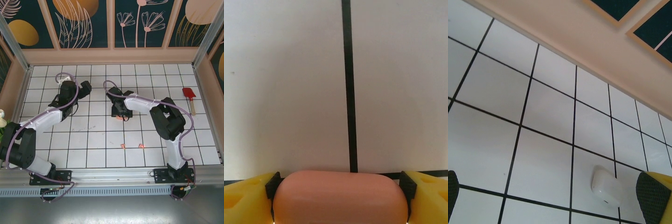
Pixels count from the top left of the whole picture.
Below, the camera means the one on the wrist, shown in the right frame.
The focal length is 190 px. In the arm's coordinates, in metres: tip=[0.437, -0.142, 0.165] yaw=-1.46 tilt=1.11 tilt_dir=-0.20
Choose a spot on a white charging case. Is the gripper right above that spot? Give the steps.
White charging case: at (606, 186)
Where the gripper would land: (474, 205)
Offset right in the image ~ 0.190 m
Offset up in the image ~ 0.035 m
Image right, in the arm's axes = (cos(yaw), sin(yaw)) = (cos(-1.46), sin(-1.46)) = (0.111, -0.994)
Image up, in the arm's axes = (-sin(yaw), cos(yaw)) = (0.994, 0.111)
Move = offset right * image right + offset up * image up = 0.190 * (0.111, -0.994) + 0.035 * (0.994, 0.111) = (0.056, -0.185) m
Goal = tip + move = (0.437, -0.142) + (0.056, -0.185) = (0.493, -0.327) m
Length of the move = sqrt(0.056**2 + (-0.185)**2) = 0.193 m
Lined up (within 0.02 m)? 0.193 >= 0.02, so no
